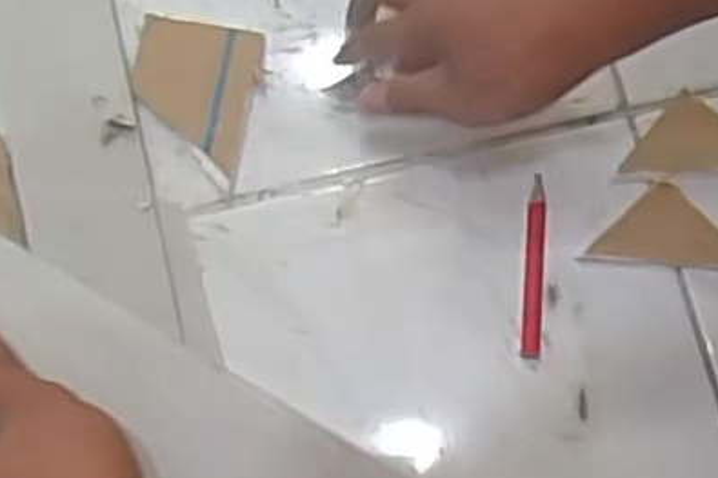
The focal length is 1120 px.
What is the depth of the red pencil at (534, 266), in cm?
64.8
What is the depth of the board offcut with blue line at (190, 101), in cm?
66.7
